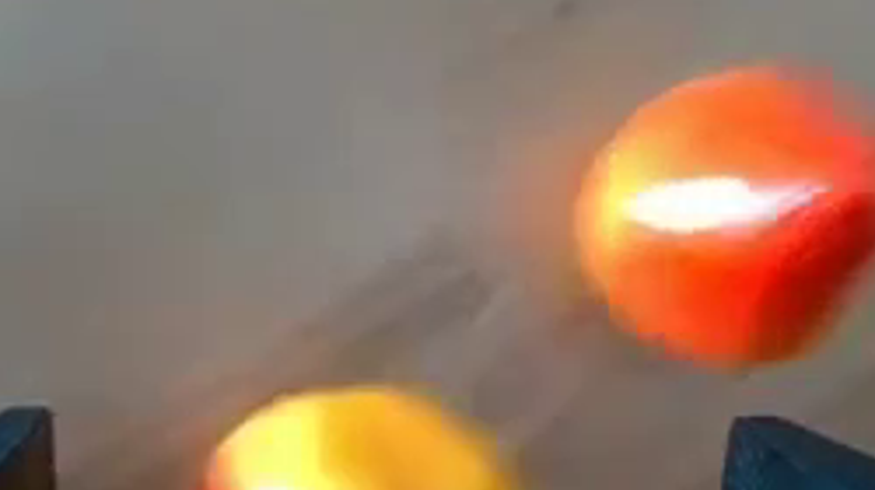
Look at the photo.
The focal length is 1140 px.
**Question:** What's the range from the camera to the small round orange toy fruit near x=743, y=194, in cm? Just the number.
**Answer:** 11.0

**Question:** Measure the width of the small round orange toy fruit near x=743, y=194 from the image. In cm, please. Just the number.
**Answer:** 2.8

